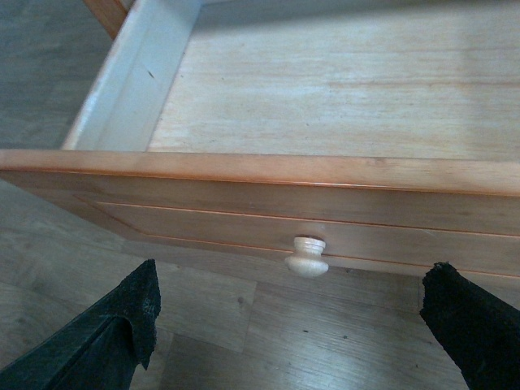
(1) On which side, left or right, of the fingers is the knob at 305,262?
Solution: right
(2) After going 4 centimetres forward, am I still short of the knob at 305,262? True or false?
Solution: true
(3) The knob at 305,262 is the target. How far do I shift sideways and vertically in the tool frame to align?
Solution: 1.7 centimetres right, 4.9 centimetres down
